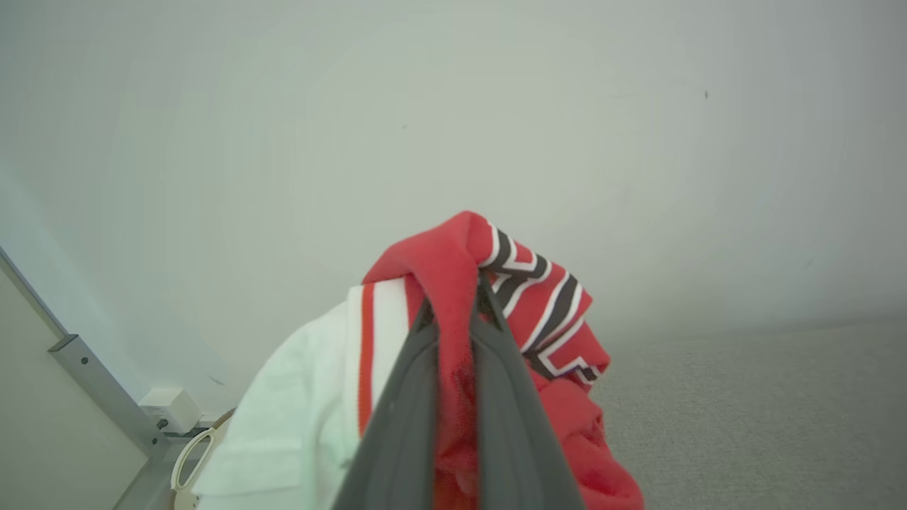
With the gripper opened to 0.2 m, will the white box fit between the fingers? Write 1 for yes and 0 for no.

1

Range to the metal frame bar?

About 0.556 m

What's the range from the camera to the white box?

About 0.608 m

